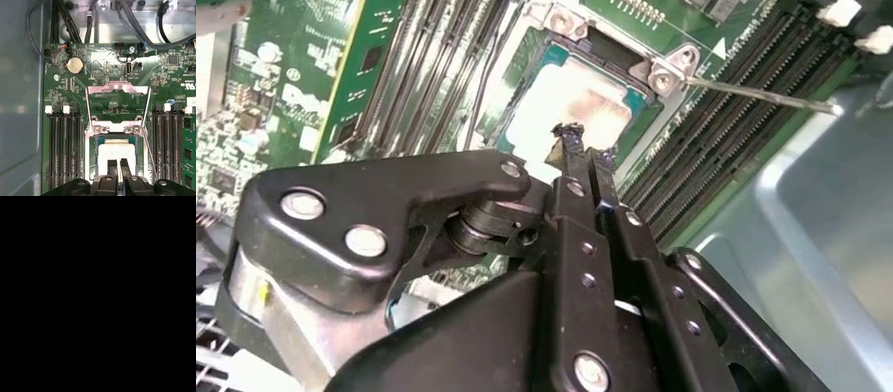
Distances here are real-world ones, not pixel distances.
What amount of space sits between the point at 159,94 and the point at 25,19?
0.170m

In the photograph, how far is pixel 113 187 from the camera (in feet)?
0.317

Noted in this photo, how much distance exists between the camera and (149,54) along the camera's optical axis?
204 millimetres

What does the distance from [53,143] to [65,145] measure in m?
0.014

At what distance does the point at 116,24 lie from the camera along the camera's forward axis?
22.4 centimetres

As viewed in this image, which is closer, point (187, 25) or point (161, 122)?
point (161, 122)

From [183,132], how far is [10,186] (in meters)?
0.182

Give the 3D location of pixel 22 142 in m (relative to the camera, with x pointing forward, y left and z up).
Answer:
(0.164, 0.074, -0.044)

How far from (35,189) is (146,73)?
0.193 metres

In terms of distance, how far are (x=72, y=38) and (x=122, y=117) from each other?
12.3 centimetres

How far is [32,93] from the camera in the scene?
18.7 cm

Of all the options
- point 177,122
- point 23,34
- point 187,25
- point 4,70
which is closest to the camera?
point 4,70

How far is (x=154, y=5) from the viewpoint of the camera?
0.219m

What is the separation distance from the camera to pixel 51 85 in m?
0.209

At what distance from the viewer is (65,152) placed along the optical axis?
200mm

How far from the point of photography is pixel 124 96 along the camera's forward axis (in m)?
0.201

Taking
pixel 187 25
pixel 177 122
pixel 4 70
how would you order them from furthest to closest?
pixel 187 25 → pixel 177 122 → pixel 4 70

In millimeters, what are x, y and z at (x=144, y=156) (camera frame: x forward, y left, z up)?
(192, -55, -69)

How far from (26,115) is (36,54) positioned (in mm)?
73

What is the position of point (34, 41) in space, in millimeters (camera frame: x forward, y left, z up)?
(192, 72, 64)

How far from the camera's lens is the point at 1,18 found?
13.5 centimetres

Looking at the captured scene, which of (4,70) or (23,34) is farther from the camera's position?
(23,34)

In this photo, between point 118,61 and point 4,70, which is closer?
point 4,70
